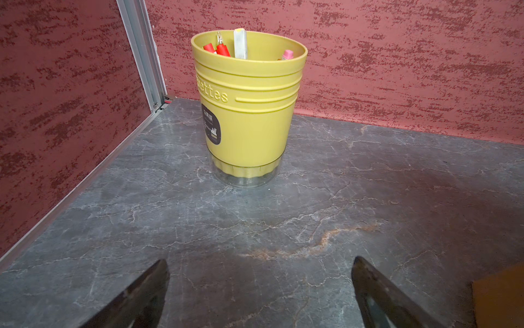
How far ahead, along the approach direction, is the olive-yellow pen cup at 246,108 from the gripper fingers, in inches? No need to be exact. Looks like 4 in.
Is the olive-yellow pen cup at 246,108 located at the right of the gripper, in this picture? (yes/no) no
